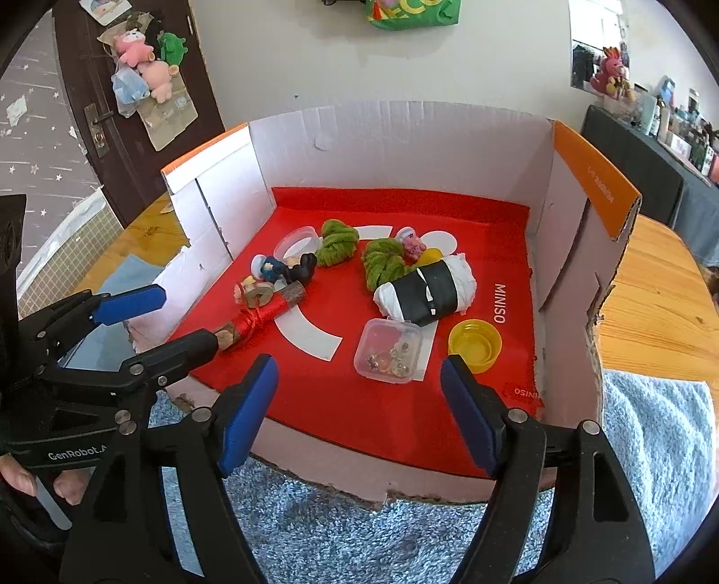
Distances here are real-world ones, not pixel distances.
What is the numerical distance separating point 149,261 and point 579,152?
0.46m

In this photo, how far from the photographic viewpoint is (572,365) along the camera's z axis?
10.1 cm

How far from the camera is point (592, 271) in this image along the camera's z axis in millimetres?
98

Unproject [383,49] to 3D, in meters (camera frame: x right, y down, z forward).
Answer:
(0.107, -0.964, 0.814)

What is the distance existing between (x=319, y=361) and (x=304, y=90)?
1.34 metres

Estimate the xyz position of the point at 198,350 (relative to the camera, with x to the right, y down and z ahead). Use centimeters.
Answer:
(-7.8, 3.2, 11.8)

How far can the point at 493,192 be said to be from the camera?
202mm

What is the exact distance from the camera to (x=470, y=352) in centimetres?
14.5

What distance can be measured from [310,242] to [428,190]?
4.37 inches

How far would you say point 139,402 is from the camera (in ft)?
0.24

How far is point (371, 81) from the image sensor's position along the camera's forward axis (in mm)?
949

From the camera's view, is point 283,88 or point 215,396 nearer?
point 215,396

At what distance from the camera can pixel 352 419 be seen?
133mm

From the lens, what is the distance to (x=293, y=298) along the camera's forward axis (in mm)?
189

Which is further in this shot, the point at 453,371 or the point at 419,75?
the point at 419,75

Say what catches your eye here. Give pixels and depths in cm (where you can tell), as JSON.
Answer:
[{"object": "small clear tub", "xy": [388, 350]}, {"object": "yellow cap", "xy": [475, 345], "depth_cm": 14.6}]

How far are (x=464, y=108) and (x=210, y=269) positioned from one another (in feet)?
0.83

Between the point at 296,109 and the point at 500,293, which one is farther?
the point at 296,109
